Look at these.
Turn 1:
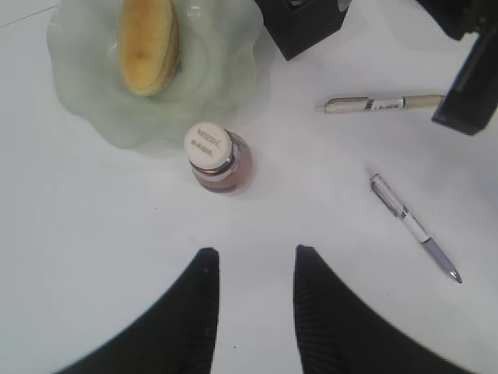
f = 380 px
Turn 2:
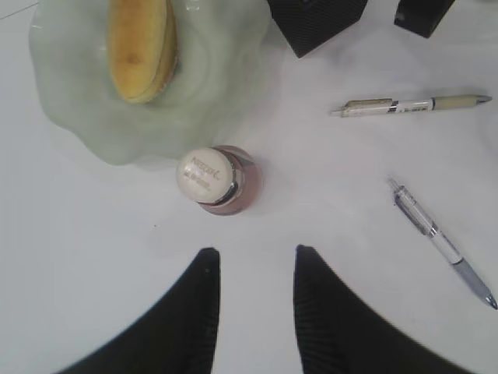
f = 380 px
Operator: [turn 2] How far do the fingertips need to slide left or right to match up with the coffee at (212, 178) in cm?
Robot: left: 2.4
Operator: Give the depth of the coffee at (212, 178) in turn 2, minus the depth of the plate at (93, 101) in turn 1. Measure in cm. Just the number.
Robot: -18.4
